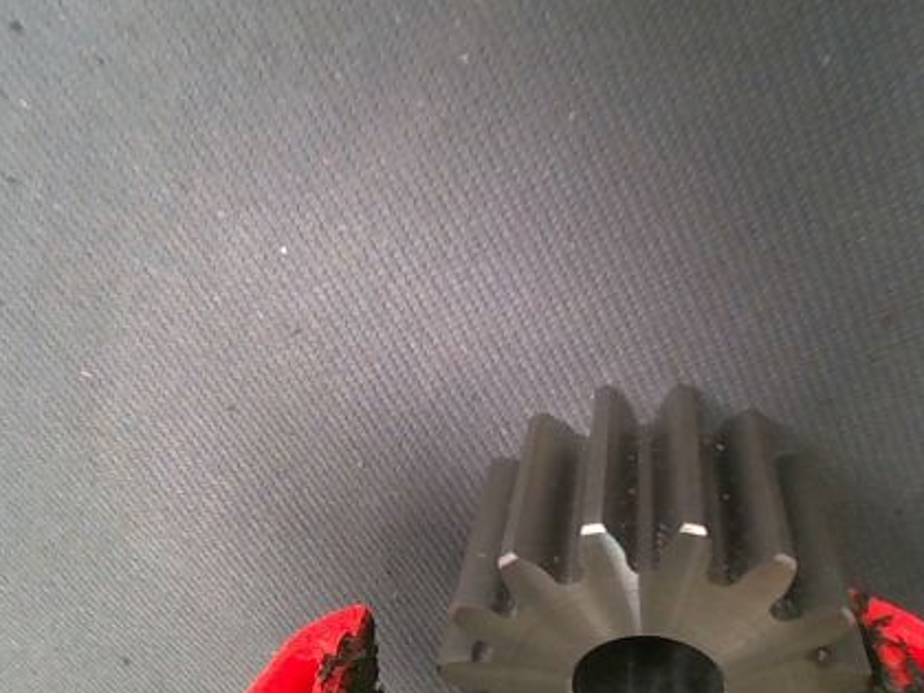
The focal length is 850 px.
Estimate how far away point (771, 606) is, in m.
0.074
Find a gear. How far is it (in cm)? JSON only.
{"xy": [650, 614], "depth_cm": 7.5}
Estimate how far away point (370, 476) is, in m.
0.100
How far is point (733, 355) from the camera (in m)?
0.086
